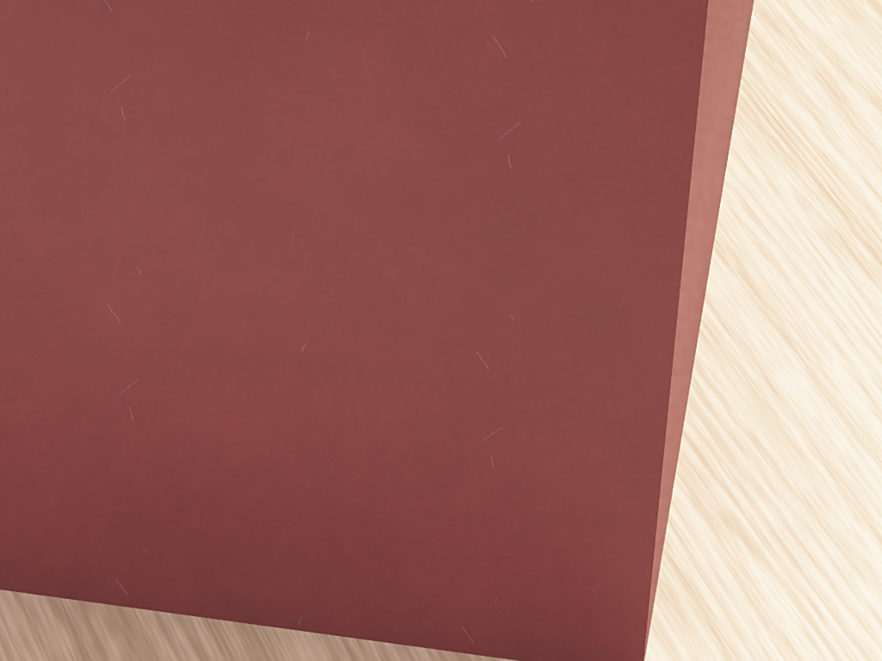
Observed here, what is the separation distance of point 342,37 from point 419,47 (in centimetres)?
1.3

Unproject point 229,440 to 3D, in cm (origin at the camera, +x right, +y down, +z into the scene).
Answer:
(-4.0, 2.1, 65.9)

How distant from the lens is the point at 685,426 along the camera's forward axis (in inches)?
29.14

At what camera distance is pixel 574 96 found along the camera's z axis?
0.598 meters

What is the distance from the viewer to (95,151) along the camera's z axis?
0.622 meters

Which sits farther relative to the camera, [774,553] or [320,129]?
[774,553]

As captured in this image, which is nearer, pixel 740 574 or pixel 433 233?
pixel 433 233

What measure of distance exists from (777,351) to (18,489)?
0.179m

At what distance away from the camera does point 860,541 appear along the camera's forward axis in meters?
0.713

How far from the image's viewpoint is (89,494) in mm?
673

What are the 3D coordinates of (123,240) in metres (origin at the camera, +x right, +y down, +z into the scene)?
(-0.058, -0.016, 0.633)

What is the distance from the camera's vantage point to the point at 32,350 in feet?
2.143

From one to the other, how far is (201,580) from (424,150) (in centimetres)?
11.7

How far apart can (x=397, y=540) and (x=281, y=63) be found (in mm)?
110

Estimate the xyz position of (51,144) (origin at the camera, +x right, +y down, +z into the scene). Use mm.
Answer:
(-70, -33, 622)

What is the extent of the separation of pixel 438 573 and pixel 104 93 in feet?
0.397

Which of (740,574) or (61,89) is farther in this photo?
(740,574)

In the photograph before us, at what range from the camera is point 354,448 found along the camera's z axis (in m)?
0.655

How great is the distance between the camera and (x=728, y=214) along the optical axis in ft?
2.624

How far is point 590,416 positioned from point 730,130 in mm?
185

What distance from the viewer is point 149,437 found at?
662mm
